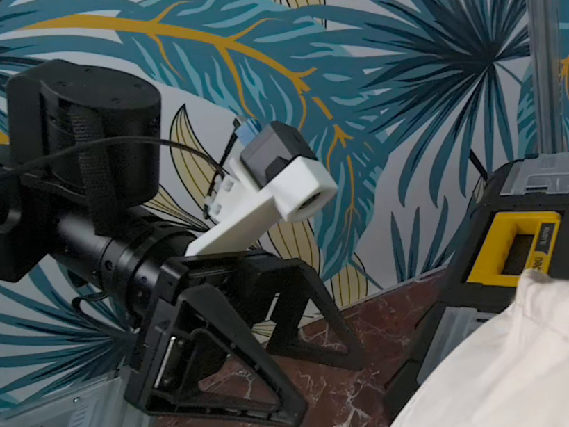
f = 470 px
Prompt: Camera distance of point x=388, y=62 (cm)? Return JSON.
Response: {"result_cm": 69.1}

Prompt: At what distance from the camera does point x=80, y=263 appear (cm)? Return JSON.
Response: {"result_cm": 32.9}

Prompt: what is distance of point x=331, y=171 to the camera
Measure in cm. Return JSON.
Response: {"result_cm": 74.4}

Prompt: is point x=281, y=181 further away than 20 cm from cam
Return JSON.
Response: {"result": true}

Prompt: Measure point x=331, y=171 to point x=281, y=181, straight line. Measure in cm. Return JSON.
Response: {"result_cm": 48.0}

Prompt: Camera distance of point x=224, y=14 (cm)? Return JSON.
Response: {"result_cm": 66.0}

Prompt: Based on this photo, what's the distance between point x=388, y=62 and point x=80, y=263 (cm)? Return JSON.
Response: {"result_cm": 51.0}

